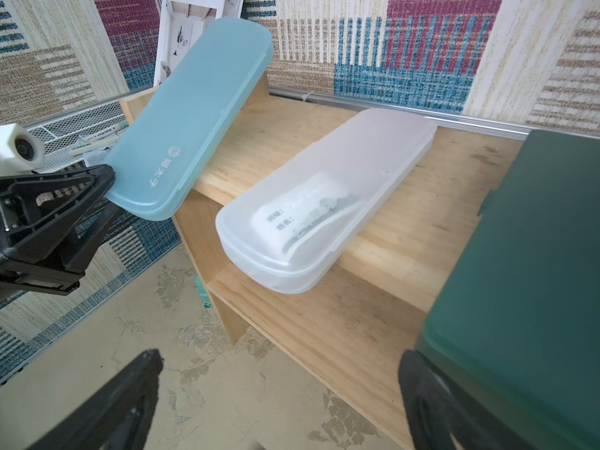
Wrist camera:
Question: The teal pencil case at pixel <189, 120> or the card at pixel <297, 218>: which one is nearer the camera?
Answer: The card

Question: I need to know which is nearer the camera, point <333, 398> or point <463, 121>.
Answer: Point <463, 121>

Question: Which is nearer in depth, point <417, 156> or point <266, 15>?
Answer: Point <417, 156>

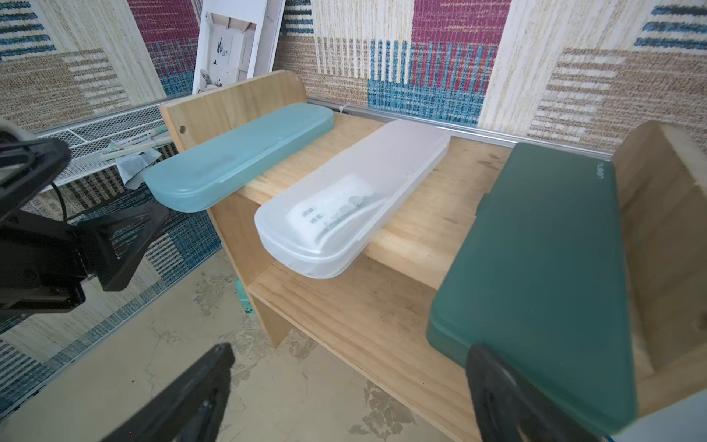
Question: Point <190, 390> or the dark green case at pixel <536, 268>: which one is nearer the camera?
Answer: Point <190, 390>

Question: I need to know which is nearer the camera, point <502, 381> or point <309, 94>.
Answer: Point <502, 381>

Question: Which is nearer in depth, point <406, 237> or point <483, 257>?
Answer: Point <483, 257>

